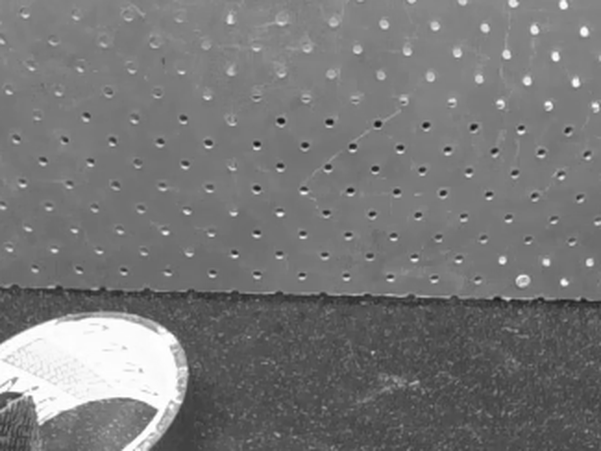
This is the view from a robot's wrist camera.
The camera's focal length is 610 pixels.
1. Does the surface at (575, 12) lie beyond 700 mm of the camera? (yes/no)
No
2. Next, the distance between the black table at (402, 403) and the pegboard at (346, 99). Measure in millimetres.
About 155 mm apart.
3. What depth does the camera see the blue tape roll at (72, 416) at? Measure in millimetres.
284 mm or so.
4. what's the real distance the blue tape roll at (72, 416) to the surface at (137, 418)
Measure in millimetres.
Best guess: 30 mm.
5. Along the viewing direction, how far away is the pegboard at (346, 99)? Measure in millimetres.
Maybe 312 mm.
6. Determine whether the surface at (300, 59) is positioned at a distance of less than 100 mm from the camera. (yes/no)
No
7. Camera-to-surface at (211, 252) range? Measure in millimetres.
Roughly 349 mm from the viewpoint.
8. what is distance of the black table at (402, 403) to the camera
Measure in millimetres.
Estimated at 291 mm.
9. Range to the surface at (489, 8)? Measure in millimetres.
Roughly 293 mm.
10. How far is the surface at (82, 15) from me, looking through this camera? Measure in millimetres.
Around 303 mm.
